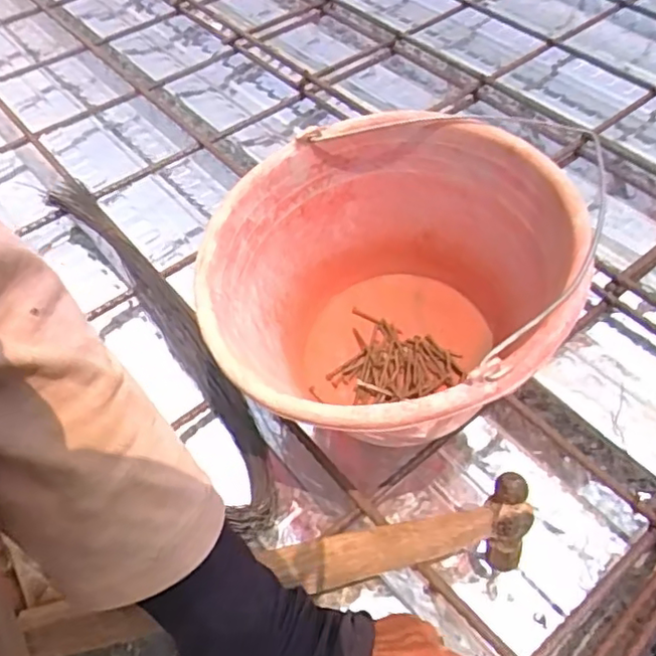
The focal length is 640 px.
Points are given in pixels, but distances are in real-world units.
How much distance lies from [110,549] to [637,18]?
1062 millimetres

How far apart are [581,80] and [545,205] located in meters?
0.511

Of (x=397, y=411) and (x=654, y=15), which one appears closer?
(x=397, y=411)

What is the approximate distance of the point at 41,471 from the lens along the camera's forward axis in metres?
0.273

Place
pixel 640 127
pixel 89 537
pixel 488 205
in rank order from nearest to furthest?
1. pixel 89 537
2. pixel 488 205
3. pixel 640 127

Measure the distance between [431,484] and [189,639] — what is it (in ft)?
0.910

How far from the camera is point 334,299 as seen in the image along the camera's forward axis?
0.575 metres

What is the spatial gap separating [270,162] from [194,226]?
34.3 centimetres

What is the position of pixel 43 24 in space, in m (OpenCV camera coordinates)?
(-0.502, -0.536, 1.127)

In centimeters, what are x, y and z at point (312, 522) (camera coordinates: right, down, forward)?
(-1.2, 14.6, 47.9)

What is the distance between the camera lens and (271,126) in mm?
825

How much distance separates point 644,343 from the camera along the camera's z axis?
0.568 meters

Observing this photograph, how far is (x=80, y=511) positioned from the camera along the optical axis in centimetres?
28.1

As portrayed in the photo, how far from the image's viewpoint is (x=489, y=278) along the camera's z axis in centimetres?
52.8

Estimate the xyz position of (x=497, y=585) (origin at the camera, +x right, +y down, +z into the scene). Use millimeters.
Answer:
(130, 197, 489)

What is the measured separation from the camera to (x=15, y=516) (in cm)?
28.7

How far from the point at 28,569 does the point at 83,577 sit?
0.141 m

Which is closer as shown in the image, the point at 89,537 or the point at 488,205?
the point at 89,537

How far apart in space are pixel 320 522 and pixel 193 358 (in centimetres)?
17.6

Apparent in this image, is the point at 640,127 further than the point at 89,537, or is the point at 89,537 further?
the point at 640,127

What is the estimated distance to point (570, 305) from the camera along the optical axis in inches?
14.37

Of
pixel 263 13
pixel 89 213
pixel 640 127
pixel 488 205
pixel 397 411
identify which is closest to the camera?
pixel 397 411

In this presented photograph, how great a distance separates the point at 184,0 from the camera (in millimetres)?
986
